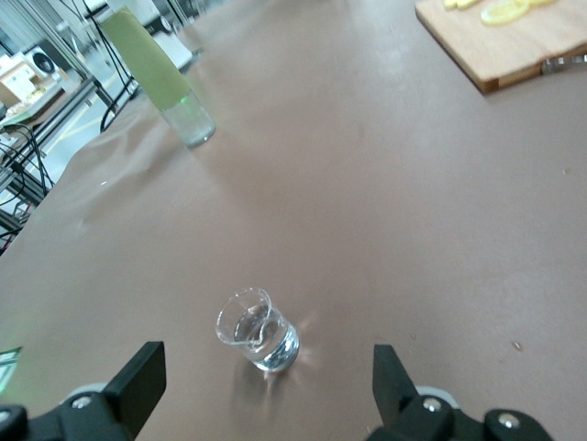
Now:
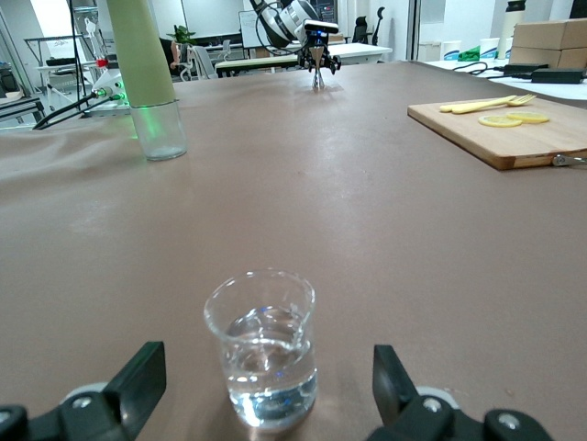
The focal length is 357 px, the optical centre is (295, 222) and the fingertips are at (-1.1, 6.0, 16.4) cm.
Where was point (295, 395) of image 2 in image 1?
[282, 351]
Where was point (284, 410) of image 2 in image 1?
[277, 361]
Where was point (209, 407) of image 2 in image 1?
[242, 363]
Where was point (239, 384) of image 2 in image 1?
[251, 353]
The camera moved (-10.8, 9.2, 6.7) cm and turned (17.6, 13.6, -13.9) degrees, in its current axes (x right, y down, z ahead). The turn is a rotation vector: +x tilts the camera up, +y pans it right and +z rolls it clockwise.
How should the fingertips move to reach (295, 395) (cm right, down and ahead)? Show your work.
Match in image 1: (282, 351)
Lens distortion: small
Without the rotation = (282, 351) rotated by (-17.6, -13.6, 13.9) degrees = (129, 486)
Shift in x = 129 − 295 = -166 px
Pixels from centre = 129 − 295 = -166 px
Depth = (focal length × move right − pixels from centre × move ahead) ÷ shift = (357 × (-10.8) − (-166) × 6.7) ÷ (-166) = (-3855.6 − (-1112.2)) ÷ (-166) = -2743.4 ÷ (-166) = 16.5 cm
Right of the camera = (x − centre x) × depth ÷ focal length = (295 − 295) × 16.5 ÷ 357 = 0.0 cm
Down from the camera = (y − centre y) × depth ÷ focal length = (395 − 222) × 16.5 ÷ 357 = 8.0 cm
Offset = (right, down, depth) − fingertips = (0.0, 8.0, 16.5) − (-1.1, 6.0, 16.4) = (1.1, 2.0, 0.1) cm
Is that point where the fingertips would close? no
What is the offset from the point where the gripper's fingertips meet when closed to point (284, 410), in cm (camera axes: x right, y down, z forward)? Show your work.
Match in image 1: (277, 361)
Lens distortion: small
Without the rotation = (277, 361) rotated by (-17.6, -13.6, 13.9) degrees = (118, 500)
Shift in x = 118 − 284 = -166 px
Pixels from centre = 118 − 295 = -177 px
Depth = (focal length × move right − pixels from centre × move ahead) ÷ shift = (357 × (-10.8) − (-177) × 6.7) ÷ (-166) = (-3855.6 − (-1185.9)) ÷ (-166) = -2669.7 ÷ (-166) = 16.1 cm
Right of the camera = (x − centre x) × depth ÷ focal length = (284 − 295) × 16.1 ÷ 357 = -0.5 cm
Down from the camera = (y − centre y) × depth ÷ focal length = (410 − 222) × 16.1 ÷ 357 = 8.5 cm
Offset = (right, down, depth) − fingertips = (-0.5, 8.5, 16.1) − (-1.1, 6.0, 16.4) = (0.6, 2.5, -0.3) cm
Is that point where the fingertips would close? no
